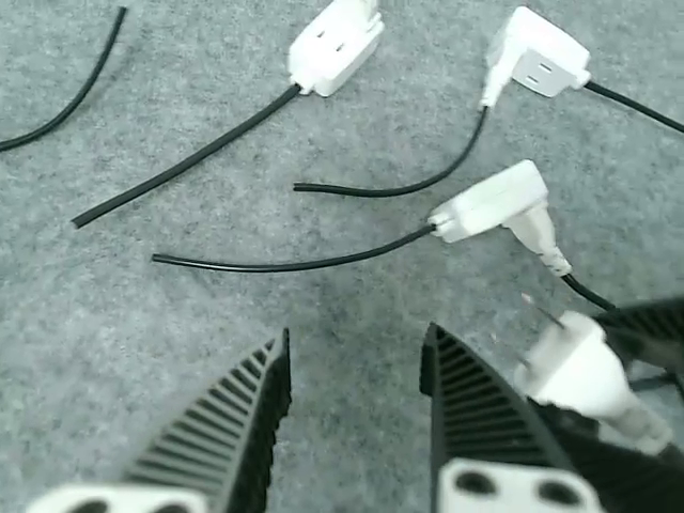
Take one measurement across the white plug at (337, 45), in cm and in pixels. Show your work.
True size ≈ 2.8 cm
Endpoints: (312, 21), (359, 66)
Apparent size = √((359 − 312)² + (66 − 21)²) = 65 px
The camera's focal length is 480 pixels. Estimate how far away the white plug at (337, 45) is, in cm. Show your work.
Distance from the camera = focal length × true size / apparent size = 480 × 2.8 / 65 = 20.7 cm
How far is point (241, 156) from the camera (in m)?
0.209
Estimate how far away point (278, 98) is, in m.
0.215
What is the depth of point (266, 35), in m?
0.223
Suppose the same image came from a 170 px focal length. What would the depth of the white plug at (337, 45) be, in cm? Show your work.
Distance from the camera = focal length × true size / apparent size = 170 × 2.8 / 65 = 7.3 cm
